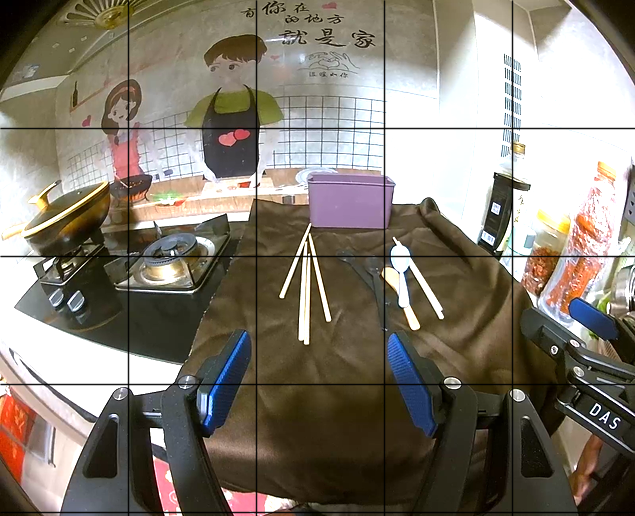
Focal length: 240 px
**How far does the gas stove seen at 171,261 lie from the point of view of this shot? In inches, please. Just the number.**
14.7

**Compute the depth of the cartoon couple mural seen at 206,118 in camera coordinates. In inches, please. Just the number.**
20.0

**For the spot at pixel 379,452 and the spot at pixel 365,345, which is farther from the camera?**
spot at pixel 365,345

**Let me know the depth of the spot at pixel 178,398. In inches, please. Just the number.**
2.4

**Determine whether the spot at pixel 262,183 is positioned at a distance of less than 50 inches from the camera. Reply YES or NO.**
YES.

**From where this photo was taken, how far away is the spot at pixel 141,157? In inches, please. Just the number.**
21.3

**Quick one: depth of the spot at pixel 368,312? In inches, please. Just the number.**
12.5

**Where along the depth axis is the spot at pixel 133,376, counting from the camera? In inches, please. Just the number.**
8.3

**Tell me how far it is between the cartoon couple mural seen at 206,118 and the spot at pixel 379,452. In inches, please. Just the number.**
29.0

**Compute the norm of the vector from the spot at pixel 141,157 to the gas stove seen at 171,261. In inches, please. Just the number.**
18.2

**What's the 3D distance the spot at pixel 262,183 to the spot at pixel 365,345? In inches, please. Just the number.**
20.2

